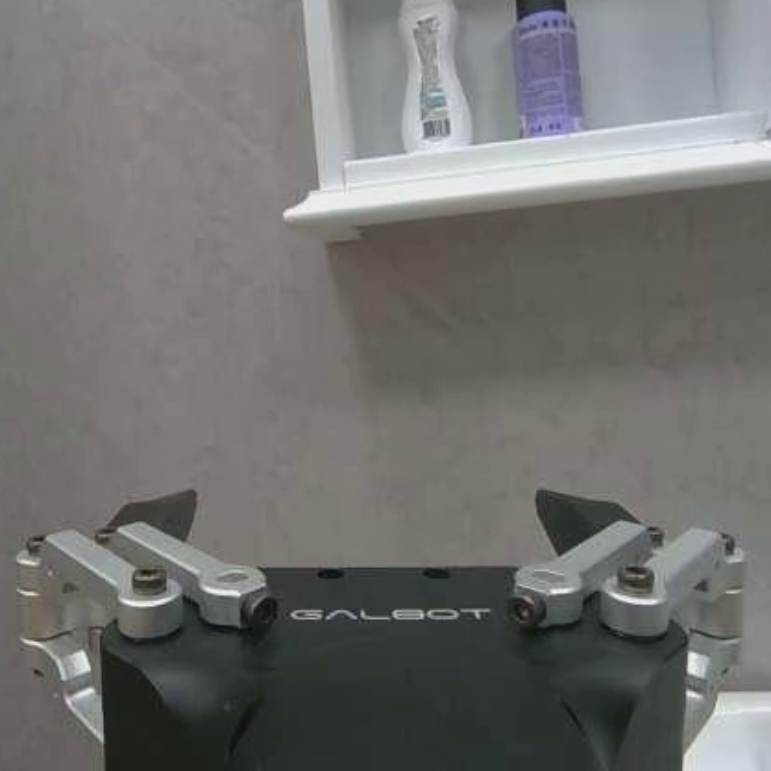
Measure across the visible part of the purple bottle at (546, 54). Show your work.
Physical size ~ 4.2 cm
Edges: (514, 57), (576, 52)
Apparent size = sqrt((576 - 514)**2 + (57 - 52)**2) = 62 px
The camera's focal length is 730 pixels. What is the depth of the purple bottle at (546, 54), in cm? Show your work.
Depth = focal length * physical size / apparent size = 730 * 4.2 / 62 = 49.5 cm
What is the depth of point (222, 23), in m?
0.602
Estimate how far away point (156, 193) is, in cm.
62.0
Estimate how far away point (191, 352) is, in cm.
62.1
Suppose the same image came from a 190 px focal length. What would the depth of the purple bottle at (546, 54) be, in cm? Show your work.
Depth = focal length * physical size / apparent size = 190 * 4.2 / 62 = 12.9 cm
